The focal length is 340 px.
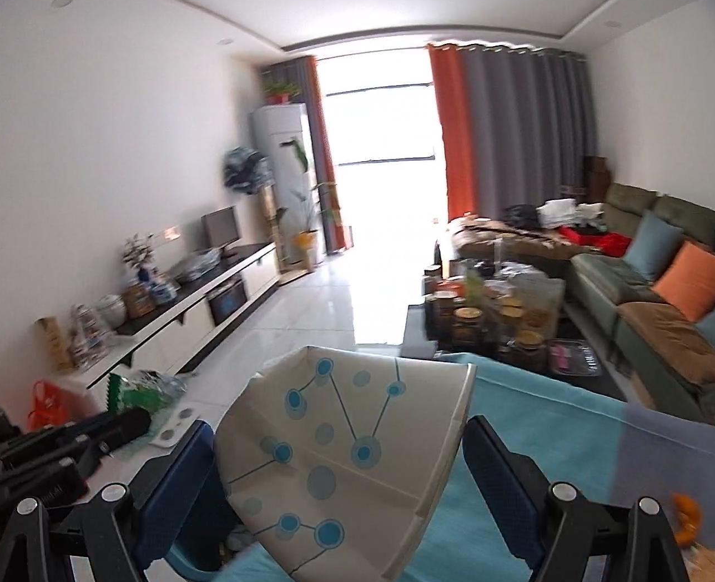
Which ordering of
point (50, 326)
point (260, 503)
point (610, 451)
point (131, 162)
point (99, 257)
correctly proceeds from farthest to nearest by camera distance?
point (131, 162) → point (99, 257) → point (50, 326) → point (610, 451) → point (260, 503)

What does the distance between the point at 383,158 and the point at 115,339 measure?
3.30 metres

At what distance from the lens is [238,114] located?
301.8 centimetres

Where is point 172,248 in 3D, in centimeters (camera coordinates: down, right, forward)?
(-34.2, -133.5, 222.7)

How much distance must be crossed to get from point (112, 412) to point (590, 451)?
406 millimetres

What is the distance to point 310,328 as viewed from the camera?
230.3cm

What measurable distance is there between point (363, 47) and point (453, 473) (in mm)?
3994

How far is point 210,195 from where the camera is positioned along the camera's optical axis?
2.67 m

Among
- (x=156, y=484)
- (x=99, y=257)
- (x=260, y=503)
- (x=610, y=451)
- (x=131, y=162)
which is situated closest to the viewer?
(x=156, y=484)

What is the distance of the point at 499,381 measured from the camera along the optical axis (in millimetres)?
372

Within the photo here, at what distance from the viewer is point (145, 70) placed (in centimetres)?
173.7

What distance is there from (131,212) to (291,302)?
57.66 inches

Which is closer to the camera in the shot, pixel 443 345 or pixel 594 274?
pixel 443 345

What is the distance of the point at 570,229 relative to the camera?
236.9 cm

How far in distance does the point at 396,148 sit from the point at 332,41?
4.700 feet

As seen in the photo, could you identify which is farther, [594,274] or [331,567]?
[594,274]

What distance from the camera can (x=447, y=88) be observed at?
122.08 inches

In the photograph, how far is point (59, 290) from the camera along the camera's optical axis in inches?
50.25

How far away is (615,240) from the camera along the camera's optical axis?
1944 mm

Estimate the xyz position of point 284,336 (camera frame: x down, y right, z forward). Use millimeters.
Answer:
(297, -487, 2232)

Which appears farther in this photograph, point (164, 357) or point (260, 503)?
point (164, 357)

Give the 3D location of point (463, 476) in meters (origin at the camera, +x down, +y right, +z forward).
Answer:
(0.160, 0.097, 0.260)

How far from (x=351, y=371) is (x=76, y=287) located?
1982mm
